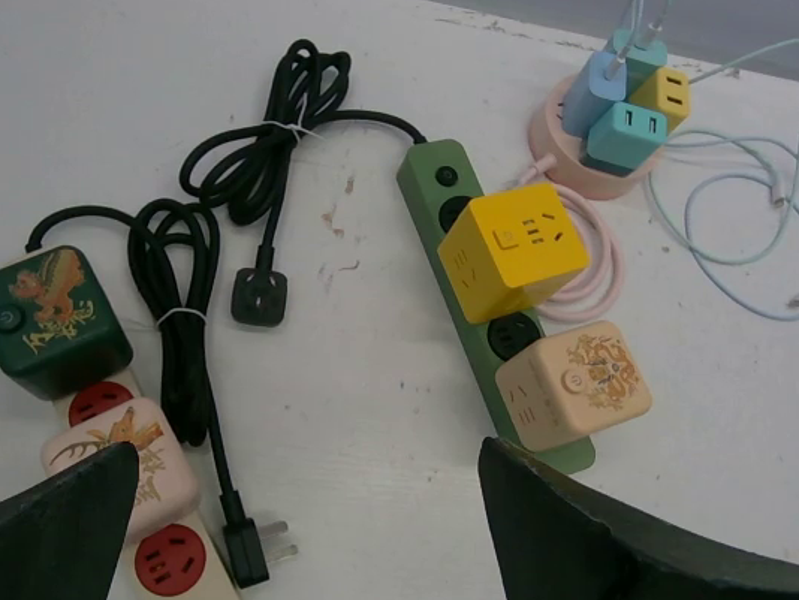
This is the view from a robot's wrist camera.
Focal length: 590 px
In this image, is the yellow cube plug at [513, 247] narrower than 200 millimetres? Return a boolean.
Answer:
true
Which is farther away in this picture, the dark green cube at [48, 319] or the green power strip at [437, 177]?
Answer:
the green power strip
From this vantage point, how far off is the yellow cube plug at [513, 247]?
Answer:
about 331 millimetres
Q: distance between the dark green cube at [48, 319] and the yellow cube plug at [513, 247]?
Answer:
about 247 millimetres
